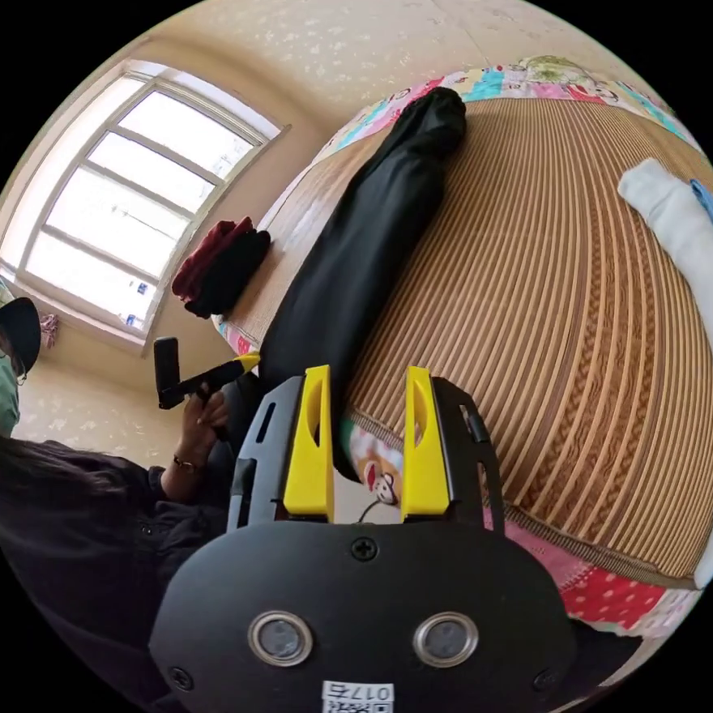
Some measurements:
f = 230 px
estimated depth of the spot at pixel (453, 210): 20.9 cm
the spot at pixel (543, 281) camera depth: 13.0 cm
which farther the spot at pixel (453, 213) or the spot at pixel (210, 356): the spot at pixel (210, 356)
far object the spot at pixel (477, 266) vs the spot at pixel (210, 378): the spot at pixel (210, 378)
